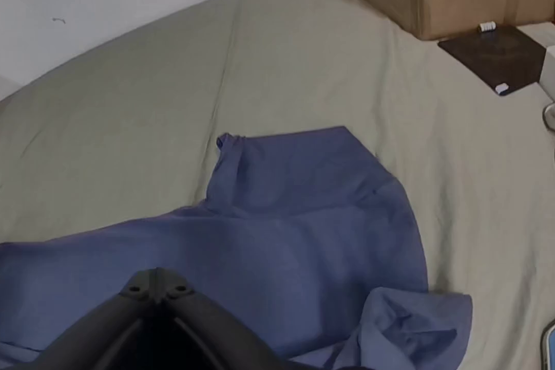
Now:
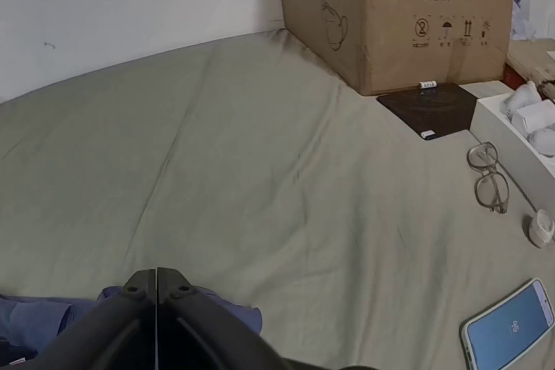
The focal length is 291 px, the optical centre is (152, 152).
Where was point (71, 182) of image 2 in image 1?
[101, 173]
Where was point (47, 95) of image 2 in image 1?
[65, 74]
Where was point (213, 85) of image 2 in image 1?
[248, 39]
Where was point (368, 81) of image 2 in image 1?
[427, 23]
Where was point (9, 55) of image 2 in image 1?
[19, 38]
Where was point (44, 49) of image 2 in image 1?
[55, 25]
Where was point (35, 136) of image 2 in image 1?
[56, 121]
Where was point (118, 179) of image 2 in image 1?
[154, 165]
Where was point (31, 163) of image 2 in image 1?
[55, 154]
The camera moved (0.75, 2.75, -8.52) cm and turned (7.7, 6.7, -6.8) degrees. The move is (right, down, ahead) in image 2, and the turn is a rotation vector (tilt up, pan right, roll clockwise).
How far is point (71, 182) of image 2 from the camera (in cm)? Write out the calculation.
Match in image 1: (101, 173)
Lens distortion: small
Corrected for the turn = (101, 173) rotated by (-7.7, -6.7, 6.8) degrees = (59, 205)
Parallax in y = 205 − 182 = 23 px
Pixels from centre = 205 − 152 = 53 px
Depth = (focal length × move down − pixels from centre × move ahead) / parallax = (291 × 2.75 − 53 × (-8.52)) / 23 = (800.25 − (-451.56)) / 23 = 1251.81 / 23 = 54.4 cm
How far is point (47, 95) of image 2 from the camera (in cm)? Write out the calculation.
Match in image 1: (65, 74)
Lens distortion: too large to triangulate
Depth by eye ≈ 107.7 cm
